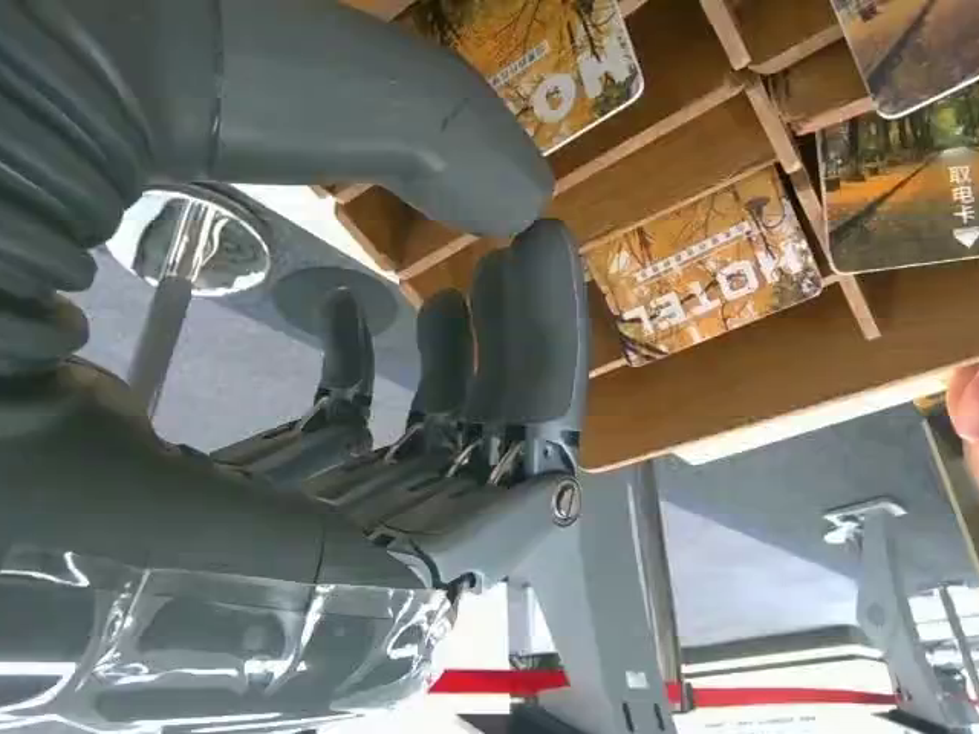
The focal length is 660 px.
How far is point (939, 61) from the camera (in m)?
0.121
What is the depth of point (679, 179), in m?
0.172
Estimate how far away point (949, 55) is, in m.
0.120
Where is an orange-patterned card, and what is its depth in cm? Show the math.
Position in the image: (707, 268)
Opposite edges: (612, 309), (800, 228)
Size in pixels = sqrt((800 - 612)^2 + (309 - 228)^2) = 205 px
True size: about 5.3 cm
Depth = focal length * true size / size in pixels = 660 * 5.3 / 205 = 17.1 cm
